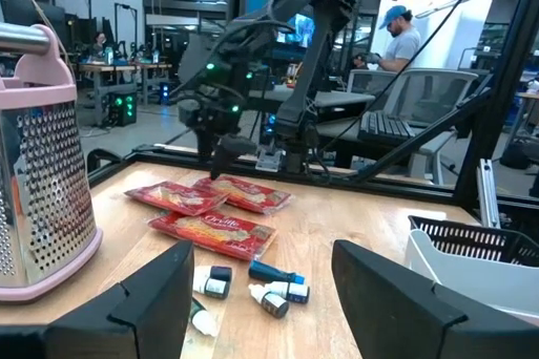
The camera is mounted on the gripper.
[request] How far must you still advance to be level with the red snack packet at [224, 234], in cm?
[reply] 32.7
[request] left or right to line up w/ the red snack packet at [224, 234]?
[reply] left
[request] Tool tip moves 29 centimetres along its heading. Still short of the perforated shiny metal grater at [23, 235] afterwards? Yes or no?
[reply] no
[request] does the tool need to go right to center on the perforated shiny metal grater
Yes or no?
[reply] no
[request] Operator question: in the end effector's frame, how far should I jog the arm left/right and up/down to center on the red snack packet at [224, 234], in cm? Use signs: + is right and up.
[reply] [-2.0, -16.0]
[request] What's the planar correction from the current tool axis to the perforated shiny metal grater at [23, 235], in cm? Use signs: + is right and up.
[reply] [-20.1, -8.8]
